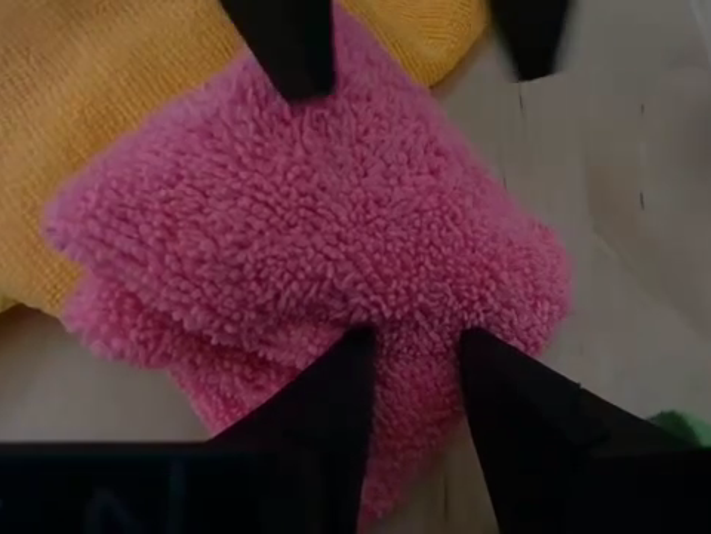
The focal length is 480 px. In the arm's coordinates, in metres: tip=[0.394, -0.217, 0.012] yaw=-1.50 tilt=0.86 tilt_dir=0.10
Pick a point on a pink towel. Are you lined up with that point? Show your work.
Pink towel: pixel (268, 223)
Spot straight below the gripper: (424, 354)
Gap right in the image ≈ -0.031 m
Gap up in the image ≈ 0.017 m
Image right, in the arm's axes = (cos(yaw), sin(yaw)) = (cos(-1.50), sin(-1.50)) = (0.071, -0.997)
Image up, in the arm's axes = (-sin(yaw), cos(yaw)) = (0.997, 0.071)
Move = gap right × image right + gap up × image up = -0.031 × (0.071, -0.997) + 0.017 × (0.997, 0.071) = (0.015, 0.032) m
Goal = tip + move = (0.394, -0.217) + (0.015, 0.032) = (0.409, -0.185) m
Distance to move = √(0.015² + 0.032²) = 0.035 m
Lined up (within 0.02 m)? 0.035 ≥ 0.02, so no
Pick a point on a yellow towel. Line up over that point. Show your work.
Yellow towel: pixel (39, 74)
Spot straight below the gripper: (424, 354)
Gap right in the image ≈ -0.097 m
Gap up in the image ≈ 0.067 m
Image right, in the arm's axes = (cos(yaw), sin(yaw)) = (cos(-1.50), sin(-1.50)) = (0.071, -0.997)
Image up, in the arm's axes = (-sin(yaw), cos(yaw)) = (0.997, 0.071)
Move = gap right × image right + gap up × image up = -0.097 × (0.071, -0.997) + 0.067 × (0.997, 0.071) = (0.060, 0.101) m
Goal = tip + move = (0.394, -0.217) + (0.060, 0.101) = (0.454, -0.116) m
Distance to move = √(0.060² + 0.101²) = 0.117 m
Lined up before the move (within 0.02 m)? 0.117 ≥ 0.02, so no
